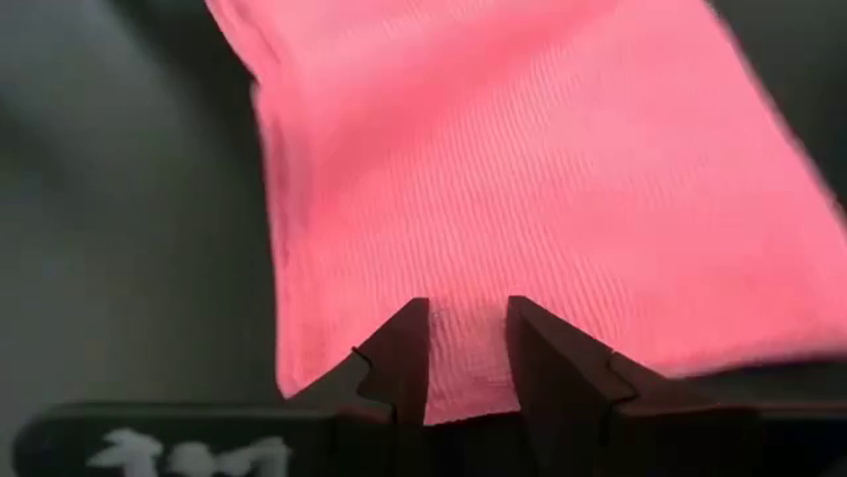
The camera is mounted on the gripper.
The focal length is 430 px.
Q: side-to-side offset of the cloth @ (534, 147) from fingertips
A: Maybe 0.022 m right.
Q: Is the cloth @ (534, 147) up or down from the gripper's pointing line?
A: Shift up.
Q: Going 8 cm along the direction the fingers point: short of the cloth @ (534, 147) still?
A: nope
